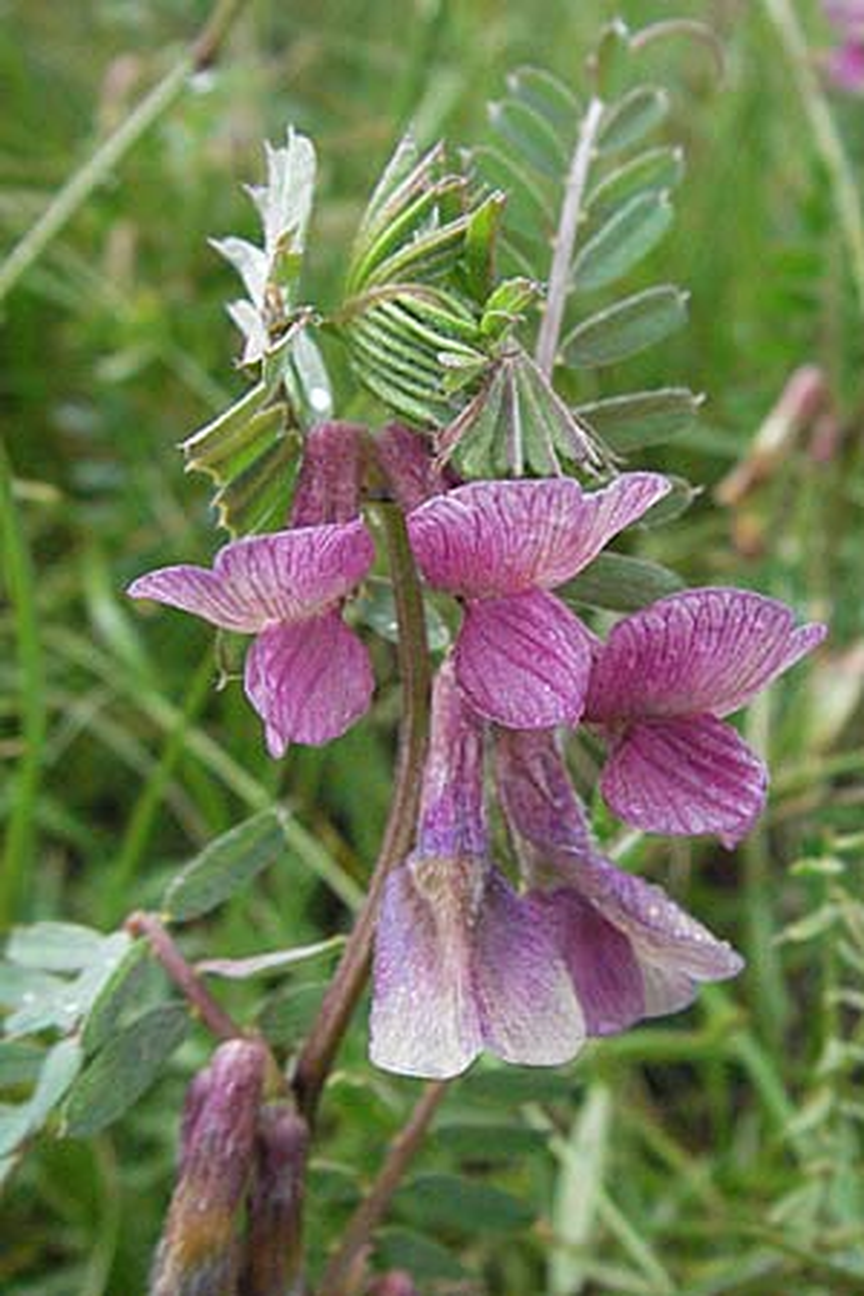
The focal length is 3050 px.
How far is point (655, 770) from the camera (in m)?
0.143
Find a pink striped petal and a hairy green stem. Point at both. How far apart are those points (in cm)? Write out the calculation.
Pink striped petal: pixel (522, 531), depth: about 13.3 cm
Hairy green stem: pixel (398, 816), depth: about 15.2 cm
Gap across the image: about 1.5 cm
Depth gap = 15.2 - 13.3 = 1.9 cm
Total distance = sqrt(gap across the image^2 + depth gap^2) = sqrt(1.5^2 + 1.9^2) = 2.4 cm
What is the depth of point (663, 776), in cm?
14.3
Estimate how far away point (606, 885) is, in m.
0.147
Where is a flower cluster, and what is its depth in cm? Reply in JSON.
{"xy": [511, 718], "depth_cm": 13.7}
